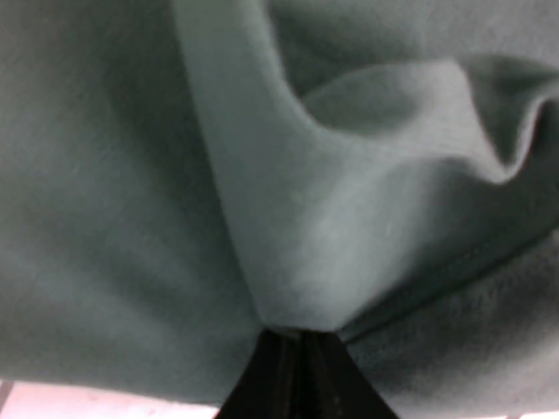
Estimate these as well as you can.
<question>Estimate how far the spot at pixel [392, 129] lies from the spot at pixel [557, 338] in the physical scene.</question>
<answer>5.2 cm</answer>
<question>How much distance lies between the spot at pixel [468, 228] and the spot at pixel [126, 416], point to point?</question>
<answer>8.7 cm</answer>
<question>What is the depth value of the spot at pixel [392, 129]?</question>
<answer>10.6 cm</answer>
<question>What's the camera depth reading for the spot at pixel [412, 203]?</question>
<answer>11.3 cm</answer>
